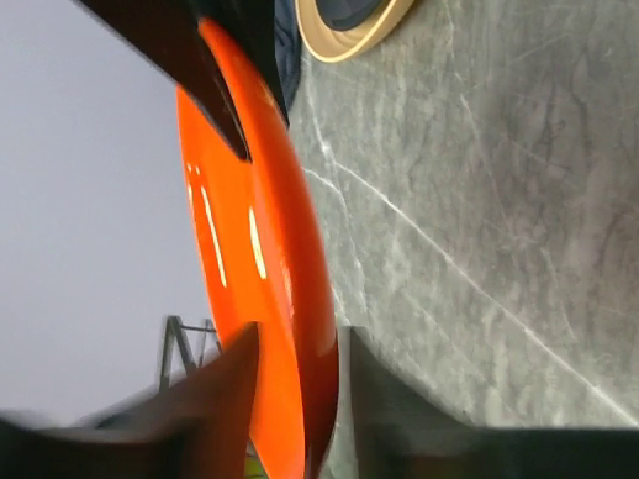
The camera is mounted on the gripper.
the large tan-yellow plate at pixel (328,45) forward distance from tips along the gripper's axis:
300 mm.
sideways move to the large tan-yellow plate:
Right 7 mm.
